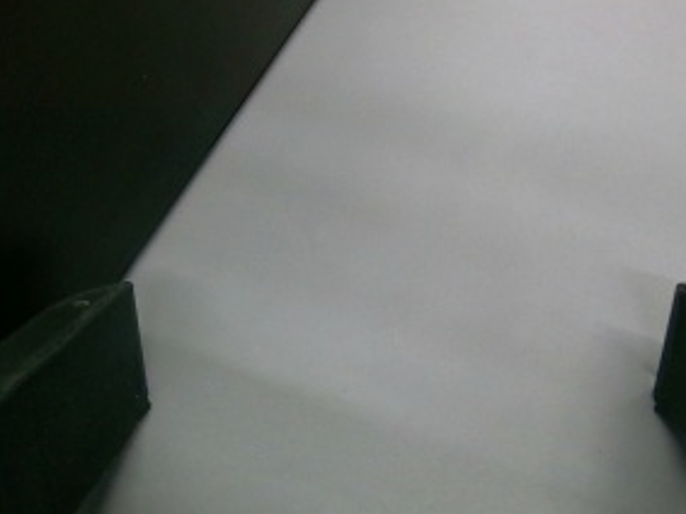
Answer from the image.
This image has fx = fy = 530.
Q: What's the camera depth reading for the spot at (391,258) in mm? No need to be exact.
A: Around 107 millimeters
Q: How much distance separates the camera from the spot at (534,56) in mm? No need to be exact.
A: Around 132 millimeters
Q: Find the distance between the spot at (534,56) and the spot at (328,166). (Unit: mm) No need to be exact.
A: Around 61 millimeters
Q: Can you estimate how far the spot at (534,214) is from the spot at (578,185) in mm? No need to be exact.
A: Around 13 millimeters
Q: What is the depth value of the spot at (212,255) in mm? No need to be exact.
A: Around 109 millimeters
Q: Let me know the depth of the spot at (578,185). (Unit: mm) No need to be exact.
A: Around 113 millimeters
